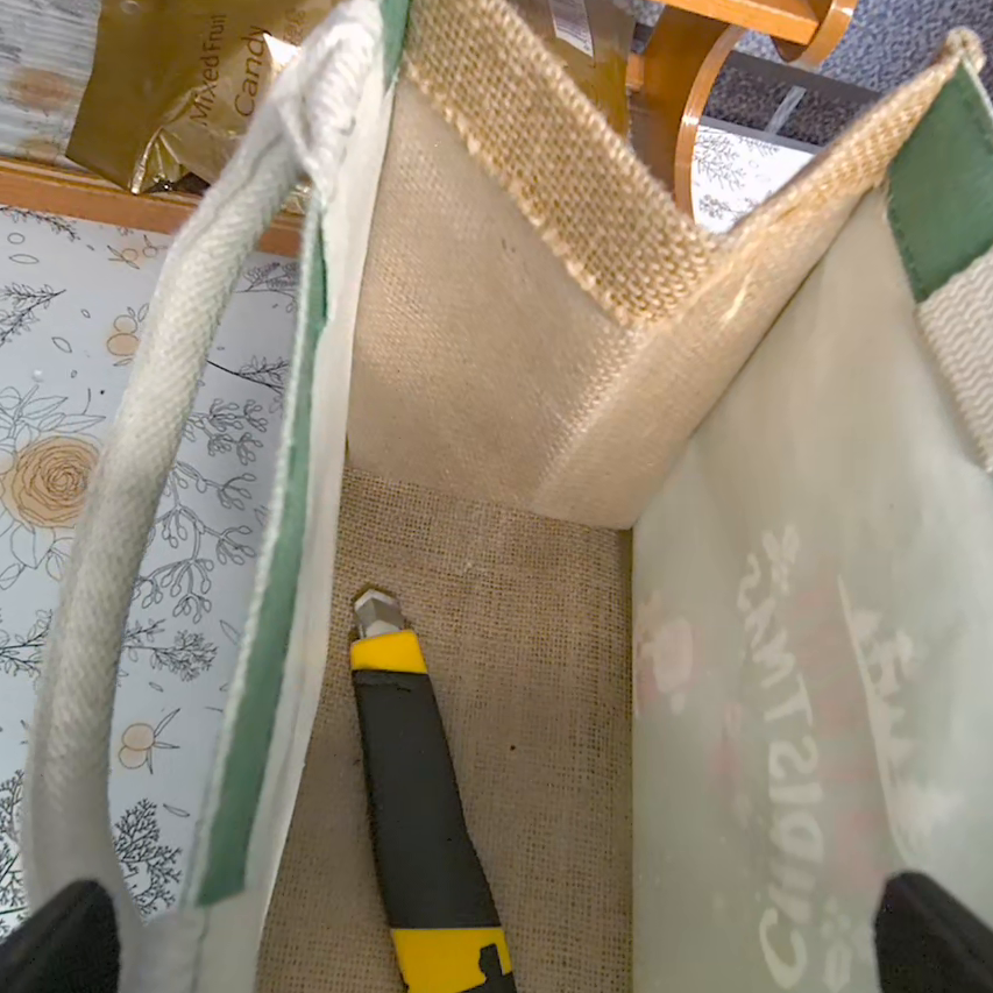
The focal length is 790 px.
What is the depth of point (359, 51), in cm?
12.4
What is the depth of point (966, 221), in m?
0.16
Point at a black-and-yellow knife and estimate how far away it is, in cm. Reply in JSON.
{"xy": [427, 839], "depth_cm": 28.2}
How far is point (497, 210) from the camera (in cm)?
16.7
